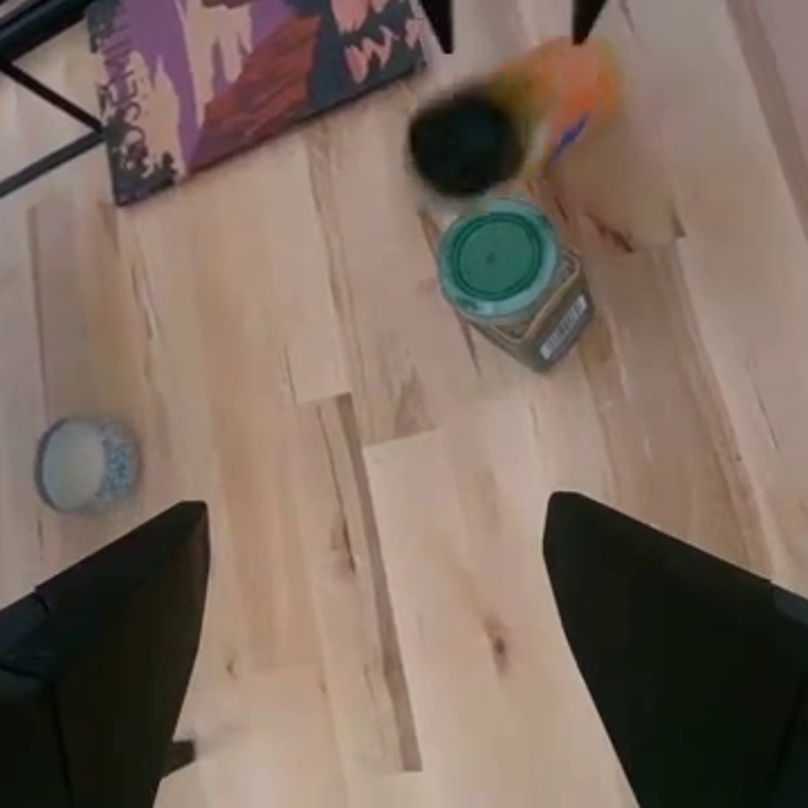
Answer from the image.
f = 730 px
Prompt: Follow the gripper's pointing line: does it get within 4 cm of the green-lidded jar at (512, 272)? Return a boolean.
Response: false

